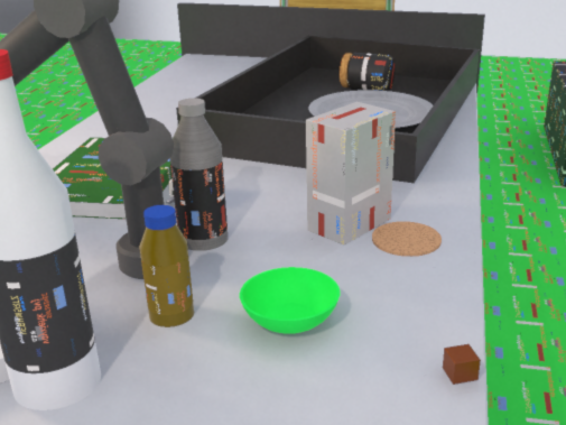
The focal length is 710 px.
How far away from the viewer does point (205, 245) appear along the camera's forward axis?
0.883m

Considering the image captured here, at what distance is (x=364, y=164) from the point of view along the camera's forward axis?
0.869 meters

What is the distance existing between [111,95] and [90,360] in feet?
0.906

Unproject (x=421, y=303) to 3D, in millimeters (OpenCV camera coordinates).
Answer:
(152, 99, 762)

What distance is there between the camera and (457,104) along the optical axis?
1349 millimetres

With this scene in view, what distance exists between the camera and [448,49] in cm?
154.0

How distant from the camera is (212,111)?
1.150 meters

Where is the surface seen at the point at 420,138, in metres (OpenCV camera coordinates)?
(0.208, -0.112, 1.055)

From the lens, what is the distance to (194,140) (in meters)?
0.832

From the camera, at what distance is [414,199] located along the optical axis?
3.305 ft

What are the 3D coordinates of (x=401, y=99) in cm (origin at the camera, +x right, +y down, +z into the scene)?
(23.8, -22.6, 140.2)

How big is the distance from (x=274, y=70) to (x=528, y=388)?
102.8cm

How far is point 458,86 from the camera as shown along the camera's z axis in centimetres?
132.9

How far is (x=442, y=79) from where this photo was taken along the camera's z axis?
157.2 centimetres

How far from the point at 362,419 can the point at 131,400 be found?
0.206 meters
